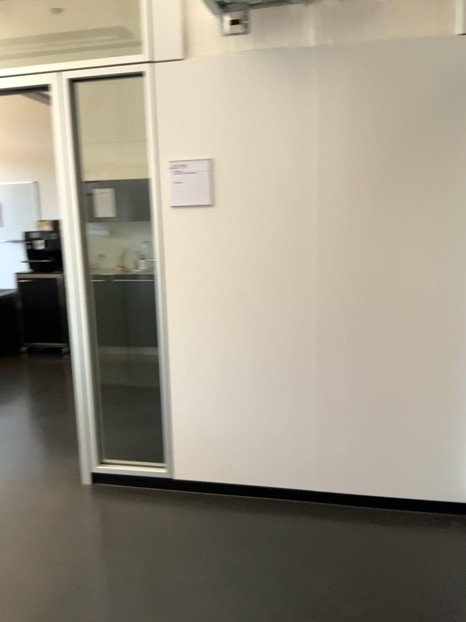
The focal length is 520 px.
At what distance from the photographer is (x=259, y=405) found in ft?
8.53

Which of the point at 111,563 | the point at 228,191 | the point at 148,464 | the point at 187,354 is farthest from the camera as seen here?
the point at 148,464

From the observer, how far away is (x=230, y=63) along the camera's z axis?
7.71 ft

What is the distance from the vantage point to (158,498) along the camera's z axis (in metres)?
2.70

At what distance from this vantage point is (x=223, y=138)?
2410 mm

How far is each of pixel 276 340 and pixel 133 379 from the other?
251cm

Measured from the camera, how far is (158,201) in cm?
251

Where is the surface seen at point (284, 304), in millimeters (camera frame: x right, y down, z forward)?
(239, -26, 2492)

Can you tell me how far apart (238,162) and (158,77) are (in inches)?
21.5

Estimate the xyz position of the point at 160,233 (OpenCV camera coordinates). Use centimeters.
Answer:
(-36, -37, 253)

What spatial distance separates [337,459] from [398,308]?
80cm

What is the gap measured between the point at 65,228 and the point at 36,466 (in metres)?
1.45

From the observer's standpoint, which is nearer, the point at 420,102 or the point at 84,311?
the point at 420,102

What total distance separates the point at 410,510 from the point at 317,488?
1.46 ft

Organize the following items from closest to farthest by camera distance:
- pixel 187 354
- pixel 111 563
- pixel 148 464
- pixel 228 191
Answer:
pixel 111 563, pixel 228 191, pixel 187 354, pixel 148 464

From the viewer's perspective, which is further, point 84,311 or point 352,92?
point 84,311

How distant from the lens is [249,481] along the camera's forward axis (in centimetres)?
269

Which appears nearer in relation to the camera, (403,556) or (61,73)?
(403,556)

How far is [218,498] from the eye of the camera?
268cm

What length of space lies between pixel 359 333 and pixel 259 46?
1369 mm

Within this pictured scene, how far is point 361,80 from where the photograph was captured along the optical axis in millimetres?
2248

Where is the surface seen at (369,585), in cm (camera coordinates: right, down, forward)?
(53, 108, 204)

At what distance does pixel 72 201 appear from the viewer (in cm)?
257
